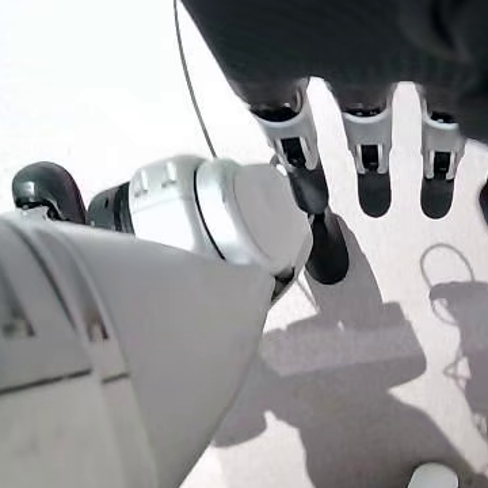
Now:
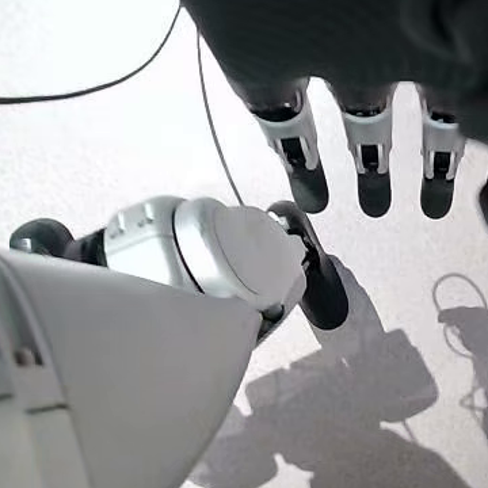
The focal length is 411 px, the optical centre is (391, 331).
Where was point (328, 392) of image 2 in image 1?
[329, 348]
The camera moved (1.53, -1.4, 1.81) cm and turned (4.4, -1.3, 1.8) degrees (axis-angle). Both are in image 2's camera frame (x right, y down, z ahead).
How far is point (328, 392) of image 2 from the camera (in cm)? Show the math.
Match in image 1: (329, 348)
Lens distortion: small
With the camera's turn undone = (329, 348) rotated by (-4.4, 1.3, -1.8) degrees = (339, 381)
Disparity in x = 339 - 328 = 11 px
Pixels from centre = 339 - 391 = -52 px
Depth = (focal length * move right - pixels from centre * move ahead) / disparity = (411 * 1.53 - (-52) * 1.81) / 11 = (628.83 - (-94.12)) / 11 = 722.95 / 11 = 65.7 cm
